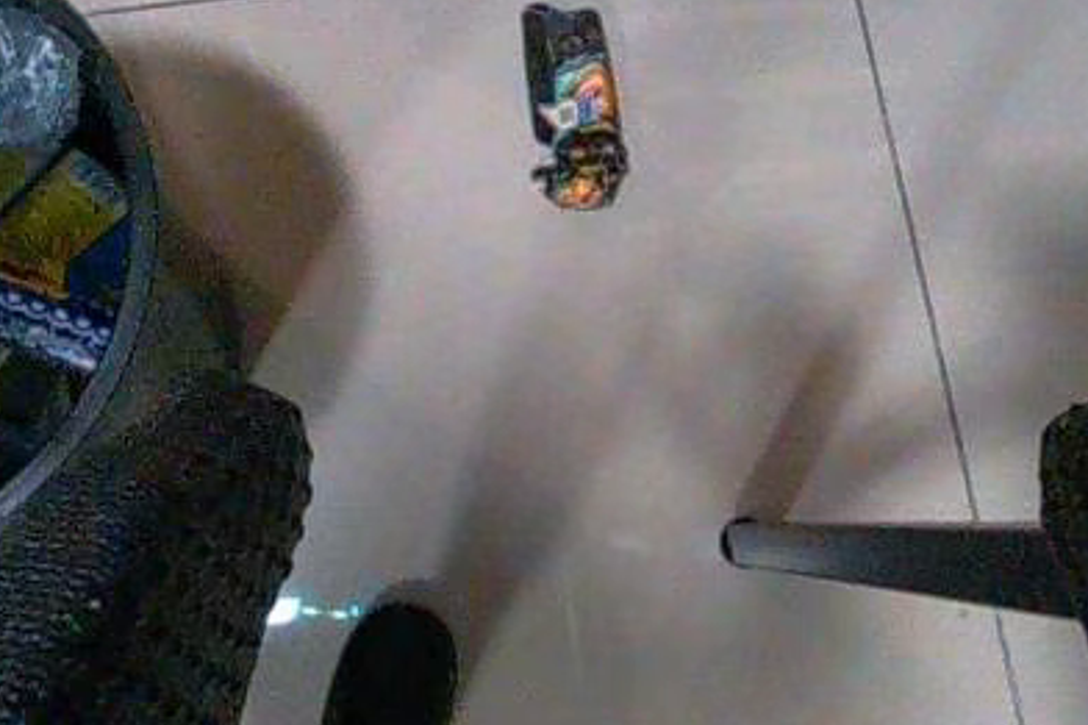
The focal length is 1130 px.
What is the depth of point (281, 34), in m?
0.691
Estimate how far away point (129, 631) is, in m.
0.068
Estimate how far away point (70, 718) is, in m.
0.062
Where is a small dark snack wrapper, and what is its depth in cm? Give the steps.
Position in the image: (575, 101)
Opposite edges: (565, 9), (584, 208)
Span in the image = sqrt((584 - 565)**2 + (208 - 9)**2) = 200 px
Physical span ~ 12.5 cm
Distance from the camera = focal length * physical span / span in the image = 1130 * 12.5 / 200 = 70.6 cm
